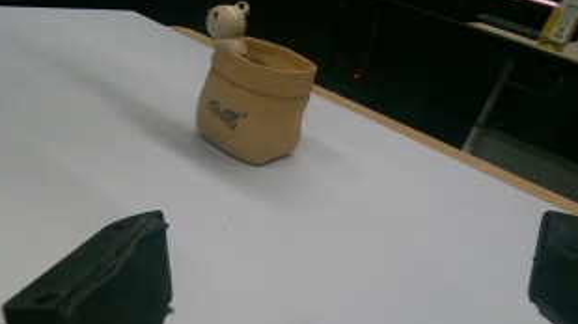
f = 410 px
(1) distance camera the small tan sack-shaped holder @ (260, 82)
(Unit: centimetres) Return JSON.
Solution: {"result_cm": 27.9}
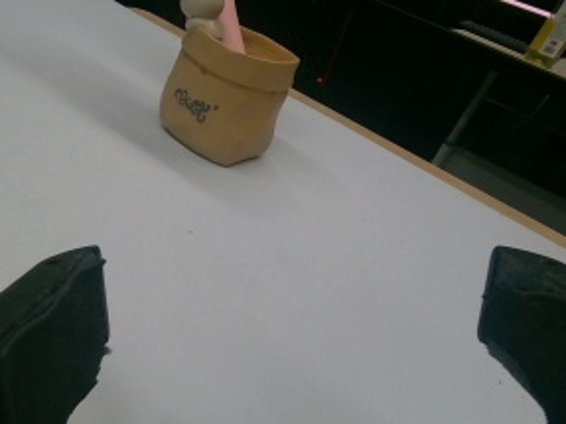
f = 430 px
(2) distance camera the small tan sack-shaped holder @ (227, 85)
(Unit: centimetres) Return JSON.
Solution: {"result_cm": 26.8}
